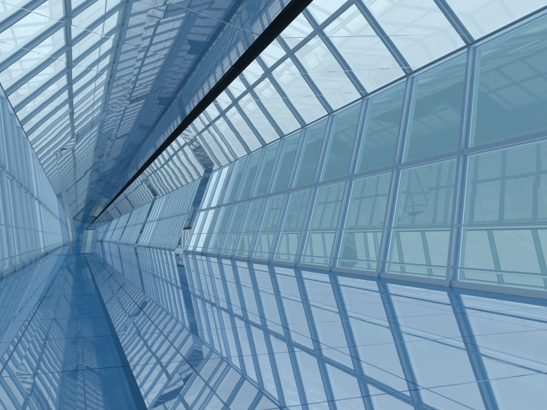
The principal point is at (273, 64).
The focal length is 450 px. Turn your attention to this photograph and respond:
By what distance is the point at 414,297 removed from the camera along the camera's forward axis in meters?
5.88

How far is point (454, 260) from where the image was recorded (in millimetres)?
7500

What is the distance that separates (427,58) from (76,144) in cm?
1396

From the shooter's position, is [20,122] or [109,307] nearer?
[109,307]

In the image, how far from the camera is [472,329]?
379 centimetres

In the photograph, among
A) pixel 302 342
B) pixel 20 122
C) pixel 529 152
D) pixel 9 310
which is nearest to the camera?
pixel 302 342

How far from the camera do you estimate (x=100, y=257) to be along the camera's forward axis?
17.6m

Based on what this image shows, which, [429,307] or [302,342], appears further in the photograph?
[429,307]

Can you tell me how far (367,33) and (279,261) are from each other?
9.02 metres

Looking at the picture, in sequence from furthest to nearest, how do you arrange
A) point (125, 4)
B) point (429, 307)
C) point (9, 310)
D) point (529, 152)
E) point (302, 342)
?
point (529, 152), point (125, 4), point (429, 307), point (9, 310), point (302, 342)

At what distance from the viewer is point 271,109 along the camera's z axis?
39.8 feet

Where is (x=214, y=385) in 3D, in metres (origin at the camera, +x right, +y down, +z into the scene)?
(-0.30, 1.64, 2.31)

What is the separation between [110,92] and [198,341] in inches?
326

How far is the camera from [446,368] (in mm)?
2635

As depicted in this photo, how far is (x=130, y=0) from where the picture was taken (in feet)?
21.6

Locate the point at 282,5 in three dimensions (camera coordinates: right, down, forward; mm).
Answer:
(116, -775, 5932)

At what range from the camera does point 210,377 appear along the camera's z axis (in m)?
2.43

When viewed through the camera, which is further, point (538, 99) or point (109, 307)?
point (538, 99)

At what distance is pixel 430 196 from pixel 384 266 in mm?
37731

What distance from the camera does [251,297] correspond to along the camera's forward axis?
227 inches

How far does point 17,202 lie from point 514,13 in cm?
1282

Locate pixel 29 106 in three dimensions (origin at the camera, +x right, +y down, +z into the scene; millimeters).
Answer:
(-7287, 1266, 13515)

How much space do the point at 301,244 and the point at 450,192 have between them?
1460 inches
